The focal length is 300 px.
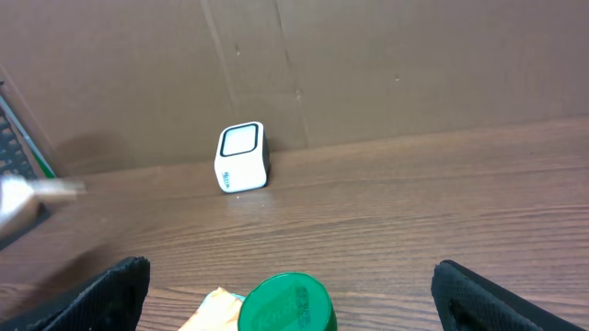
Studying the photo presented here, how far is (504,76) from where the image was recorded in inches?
19.74

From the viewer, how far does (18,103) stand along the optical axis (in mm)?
813

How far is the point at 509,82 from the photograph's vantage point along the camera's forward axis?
0.504 m

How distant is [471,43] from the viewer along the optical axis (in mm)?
491

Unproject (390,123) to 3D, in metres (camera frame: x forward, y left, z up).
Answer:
(0.588, -0.195, 0.081)

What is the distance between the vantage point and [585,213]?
12.47 inches

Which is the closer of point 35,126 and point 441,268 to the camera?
point 441,268

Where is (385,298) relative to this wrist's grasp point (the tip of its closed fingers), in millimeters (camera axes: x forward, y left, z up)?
(188, -89, -93)

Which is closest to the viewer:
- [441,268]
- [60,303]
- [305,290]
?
[60,303]

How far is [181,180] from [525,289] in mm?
597

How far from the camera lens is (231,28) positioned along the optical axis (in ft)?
1.887

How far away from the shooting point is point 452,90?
0.532 m

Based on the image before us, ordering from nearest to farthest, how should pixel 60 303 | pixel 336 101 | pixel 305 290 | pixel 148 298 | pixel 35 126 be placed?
pixel 60 303 → pixel 305 290 → pixel 148 298 → pixel 336 101 → pixel 35 126

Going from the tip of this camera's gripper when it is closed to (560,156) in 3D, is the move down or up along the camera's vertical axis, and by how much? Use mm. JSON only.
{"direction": "up", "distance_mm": 46}

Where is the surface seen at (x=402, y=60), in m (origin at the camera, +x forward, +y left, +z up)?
(0.528, -0.197, 0.186)

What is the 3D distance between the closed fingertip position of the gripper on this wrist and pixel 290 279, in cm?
13.8

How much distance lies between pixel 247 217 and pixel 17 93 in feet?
2.600

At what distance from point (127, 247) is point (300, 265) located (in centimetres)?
29.3

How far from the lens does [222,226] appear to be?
0.455m

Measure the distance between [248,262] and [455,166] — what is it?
335 mm

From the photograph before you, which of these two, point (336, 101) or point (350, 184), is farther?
point (336, 101)

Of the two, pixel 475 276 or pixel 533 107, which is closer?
pixel 475 276

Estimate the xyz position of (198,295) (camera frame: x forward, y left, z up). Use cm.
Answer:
(34.2, 10.8, -15.1)

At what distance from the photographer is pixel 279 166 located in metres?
0.597

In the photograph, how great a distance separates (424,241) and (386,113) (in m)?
0.311

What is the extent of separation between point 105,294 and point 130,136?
0.796 metres

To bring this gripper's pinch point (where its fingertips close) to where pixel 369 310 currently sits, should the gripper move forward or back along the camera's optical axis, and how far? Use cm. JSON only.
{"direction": "forward", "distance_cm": 18.1}
